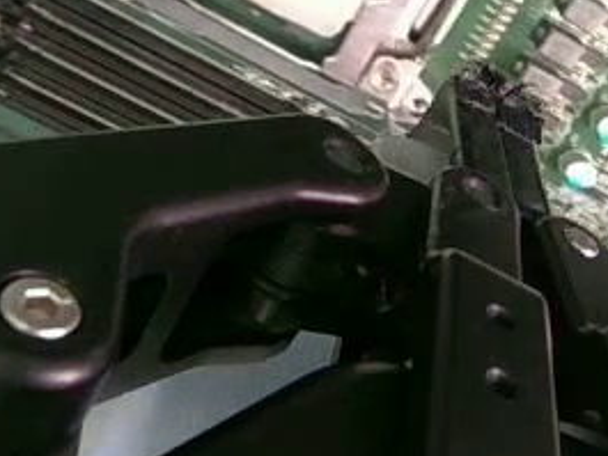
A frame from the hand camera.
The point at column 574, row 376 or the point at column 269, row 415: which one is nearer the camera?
point at column 269, row 415

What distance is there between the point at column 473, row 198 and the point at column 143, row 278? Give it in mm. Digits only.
48

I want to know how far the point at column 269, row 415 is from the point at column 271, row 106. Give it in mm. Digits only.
168

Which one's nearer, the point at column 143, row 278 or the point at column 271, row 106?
point at column 143, row 278

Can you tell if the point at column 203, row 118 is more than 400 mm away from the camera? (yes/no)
no

